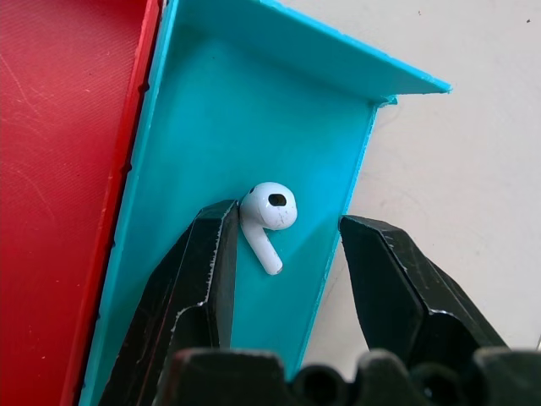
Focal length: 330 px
The depth of the tray at (211, 101) is 10.0 cm.
In the depth comparison of the surface at (445, 160) and the surface at (32, 93), the closer one is the surface at (32, 93).
From where the picture was taken, the surface at (467, 260) is about 15.1 cm away.
Weighing the surface at (412, 19) against the surface at (127, 146) for camera distance, the nearer is the surface at (127, 146).
The segment joining the surface at (127, 146) and the tray at (211, 101) has a length of 3.5 cm.
The image puts the surface at (259, 276) at a depth of 11.3 cm.
The estimated distance from the surface at (59, 238) to the surface at (445, 160) is 14.3 cm.
